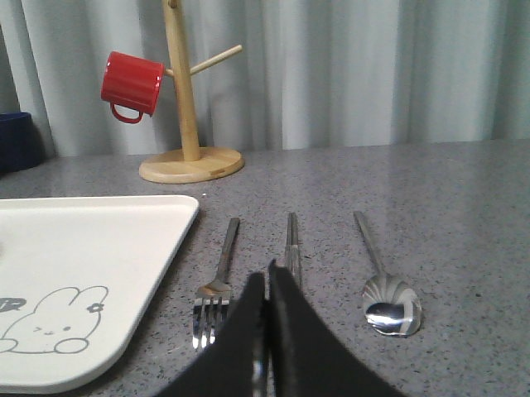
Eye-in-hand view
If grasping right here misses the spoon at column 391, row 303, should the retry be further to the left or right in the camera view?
right
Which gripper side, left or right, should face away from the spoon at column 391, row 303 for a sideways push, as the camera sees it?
left
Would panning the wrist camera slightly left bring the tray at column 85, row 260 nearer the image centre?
yes
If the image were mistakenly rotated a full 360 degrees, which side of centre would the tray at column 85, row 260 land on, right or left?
left
